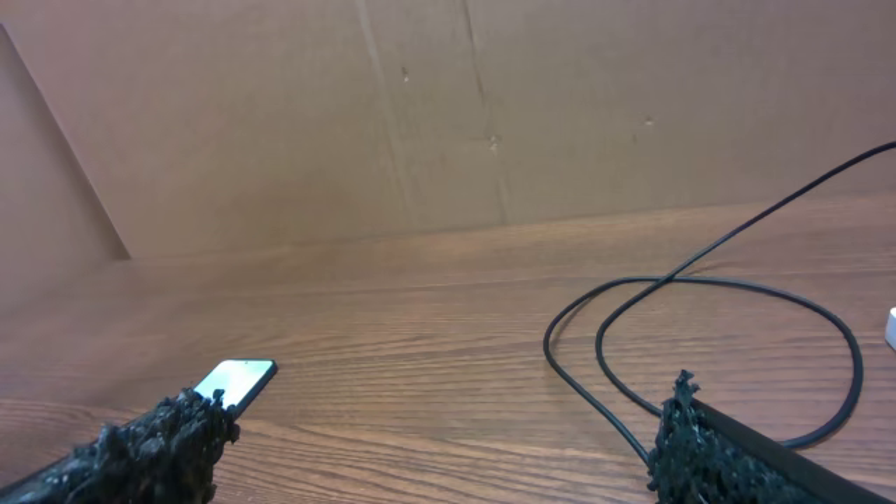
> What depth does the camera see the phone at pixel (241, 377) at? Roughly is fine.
about 448 mm
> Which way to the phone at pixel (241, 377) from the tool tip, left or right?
left
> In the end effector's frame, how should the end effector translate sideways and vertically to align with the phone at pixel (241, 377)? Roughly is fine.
203 mm to the left, 229 mm down
